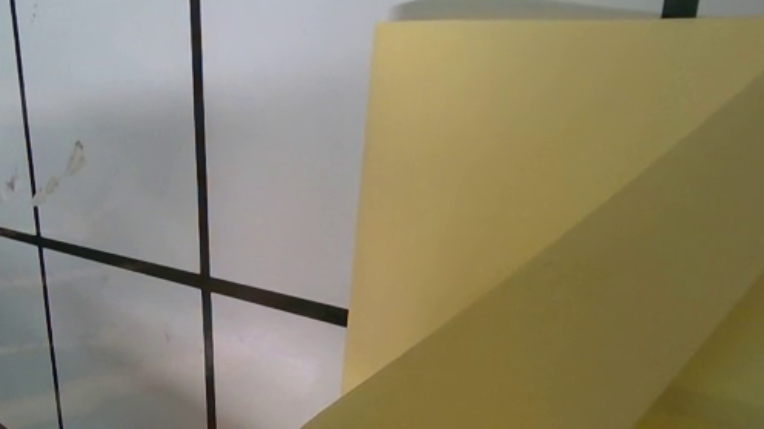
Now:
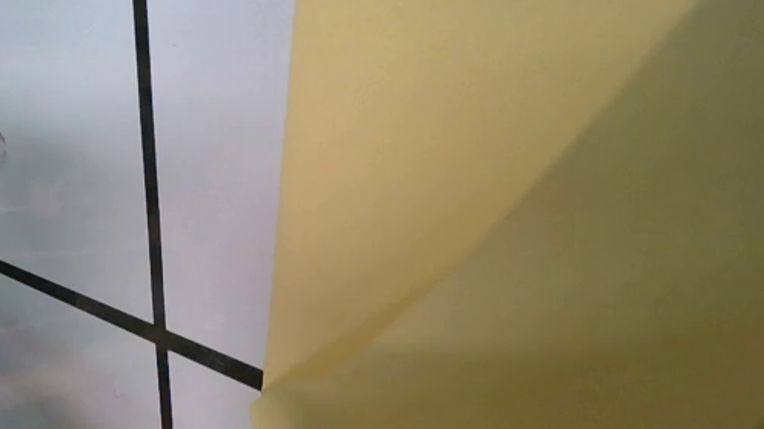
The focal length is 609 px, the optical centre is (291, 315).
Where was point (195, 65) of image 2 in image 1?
[233, 83]
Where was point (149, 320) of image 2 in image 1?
[196, 271]
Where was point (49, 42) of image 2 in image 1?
[124, 73]
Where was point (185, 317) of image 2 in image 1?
[223, 264]
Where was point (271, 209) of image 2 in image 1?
[285, 177]
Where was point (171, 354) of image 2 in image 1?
[215, 295]
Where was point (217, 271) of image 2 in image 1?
[247, 226]
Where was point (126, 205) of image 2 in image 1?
[180, 186]
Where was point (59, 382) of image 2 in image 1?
[118, 337]
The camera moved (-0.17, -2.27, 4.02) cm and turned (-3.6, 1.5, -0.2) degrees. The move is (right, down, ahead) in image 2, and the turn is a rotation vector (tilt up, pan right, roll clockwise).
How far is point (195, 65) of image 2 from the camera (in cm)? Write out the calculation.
Match in image 1: (233, 83)
Lens distortion: small
With the camera's turn undone = (233, 83) rotated by (3.6, -1.5, 0.2) degrees = (216, 37)
Shift in y = 37 − 65 = -28 px
Pixels from centre = 37 − 315 = -278 px
Depth = (focal length × move down − pixels from centre × move ahead) ÷ shift = (609 × (-2.27) − (-278) × 4.02) ÷ (-28) = (-1382.43 − (-1117.56)) ÷ (-28) = -264.87 ÷ (-28) = 9.5 cm
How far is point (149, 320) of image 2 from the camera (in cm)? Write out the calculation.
Match in image 1: (196, 271)
Lens distortion: small
With the camera's turn undone = (196, 271) rotated by (3.6, -1.5, 0.2) degrees = (179, 232)
Shift in y = 232 − 320 = -88 px
Pixels from centre = 232 − 315 = -83 px
Depth = (focal length × move down − pixels from centre × move ahead) ÷ shift = (609 × (-2.27) − (-83) × 4.02) ÷ (-88) = (-1382.43 − (-333.66)) ÷ (-88) = -1048.77 ÷ (-88) = 11.9 cm
